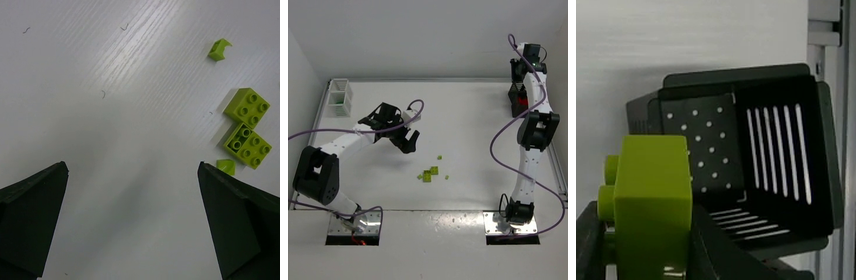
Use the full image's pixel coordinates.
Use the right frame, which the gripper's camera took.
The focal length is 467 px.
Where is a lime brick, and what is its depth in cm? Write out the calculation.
Location: (648, 195)
Edge pixels: (597, 212), (691, 212)
Size in pixels = 691 − 597 = 94 px
Actual size ≈ 2.5 cm
Distance from the camera = focal length × actual size ÷ size in pixels = 467 × 2.5 ÷ 94 = 12.4 cm
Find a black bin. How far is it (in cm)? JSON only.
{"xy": [788, 148], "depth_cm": 25.0}
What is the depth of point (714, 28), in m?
0.31
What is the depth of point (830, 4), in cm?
34.4
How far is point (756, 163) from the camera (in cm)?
29.5
